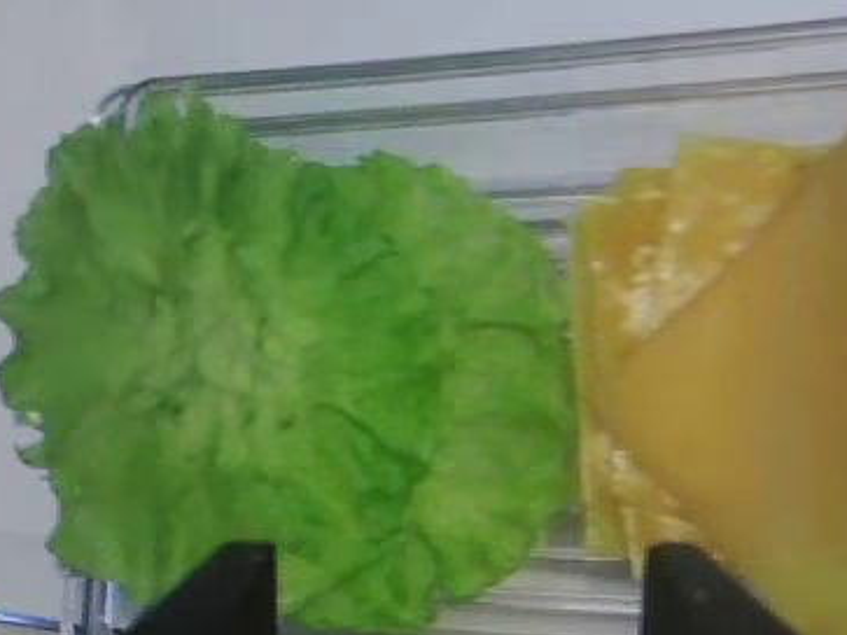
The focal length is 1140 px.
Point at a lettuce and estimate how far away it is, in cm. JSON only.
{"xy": [295, 423], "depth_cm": 26.4}
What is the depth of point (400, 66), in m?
0.323
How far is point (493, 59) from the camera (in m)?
0.315
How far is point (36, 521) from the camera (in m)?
0.334
